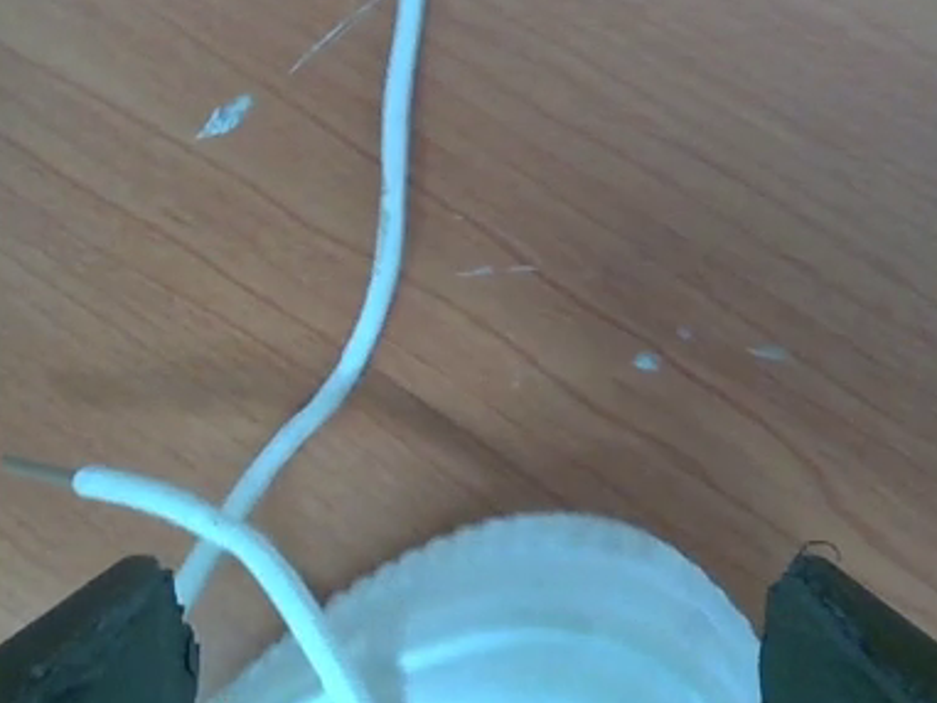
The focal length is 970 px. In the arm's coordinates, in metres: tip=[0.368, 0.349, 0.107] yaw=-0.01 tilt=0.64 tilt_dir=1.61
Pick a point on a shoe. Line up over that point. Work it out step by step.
Shoe: at (561, 672)
Spot straight below the gripper: (485, 547)
Offset right in the picture ≈ 0.011 m
Offset up in the picture ≈ -0.016 m
Picture right, in the arm's axes = (cos(yaw), sin(yaw)) = (cos(-0.01), sin(-0.01)) = (1.000, -0.010)
Picture up, in the arm's axes = (-sin(yaw), cos(yaw)) = (0.010, 1.000)
Move = offset right × picture right + offset up × picture up = 0.011 × (1.000, -0.010) + (-0.016) × (0.010, 1.000) = (0.011, -0.016) m
Target = tip + move = (0.368, 0.349) + (0.011, -0.016) = (0.379, 0.333) m
Distance to move = √(0.011² + (-0.016)²) = 0.019 m
Lined up to begin with (within 0.02 m)? 0.019 < 0.02, so yes
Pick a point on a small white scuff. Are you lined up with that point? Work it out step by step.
Small white scuff: at (227, 116)
Spot straight below the gripper: (485, 547)
Offset right in the picture ≈ -0.056 m
Offset up in the picture ≈ 0.083 m
Picture right, in the arm's axes = (cos(yaw), sin(yaw)) = (cos(-0.01), sin(-0.01)) = (1.000, -0.010)
Picture up, in the arm's axes = (-sin(yaw), cos(yaw)) = (0.010, 1.000)
Move = offset right × picture right + offset up × picture up = -0.056 × (1.000, -0.010) + 0.083 × (0.010, 1.000) = (-0.055, 0.084) m
Target = tip + move = (0.368, 0.349) + (-0.055, 0.084) = (0.313, 0.433) m
Distance to move = √((-0.055)² + 0.084²) = 0.100 m
Lined up (within 0.02 m)? 0.100 ≥ 0.02, so no
